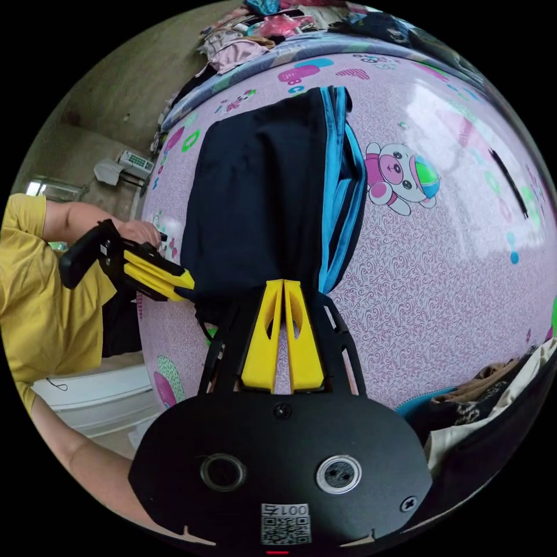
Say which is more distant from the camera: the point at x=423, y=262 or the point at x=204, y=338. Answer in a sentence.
For the point at x=423, y=262 versus the point at x=204, y=338, the deeper object is the point at x=204, y=338.
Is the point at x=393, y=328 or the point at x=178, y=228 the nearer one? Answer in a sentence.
Looking at the point at x=393, y=328 and the point at x=178, y=228, what sits nearer the lens is the point at x=393, y=328.
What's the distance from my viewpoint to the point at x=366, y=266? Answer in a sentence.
The picture puts the point at x=366, y=266 at a depth of 0.254 m.
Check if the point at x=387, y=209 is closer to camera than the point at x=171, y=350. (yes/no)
yes
